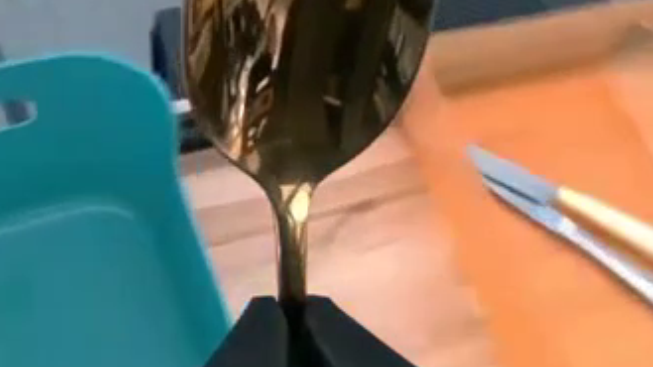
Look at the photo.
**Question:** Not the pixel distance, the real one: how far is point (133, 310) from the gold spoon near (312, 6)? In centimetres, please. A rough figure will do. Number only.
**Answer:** 29

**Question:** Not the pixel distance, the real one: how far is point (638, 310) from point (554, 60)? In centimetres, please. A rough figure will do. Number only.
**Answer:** 18

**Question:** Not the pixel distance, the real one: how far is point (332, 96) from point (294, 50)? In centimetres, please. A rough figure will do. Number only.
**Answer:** 1

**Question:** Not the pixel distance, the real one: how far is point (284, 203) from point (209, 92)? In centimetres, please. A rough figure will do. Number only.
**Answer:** 2

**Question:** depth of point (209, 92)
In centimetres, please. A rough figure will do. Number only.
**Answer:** 10

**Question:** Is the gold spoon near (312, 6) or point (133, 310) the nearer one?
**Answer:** gold spoon near (312, 6)

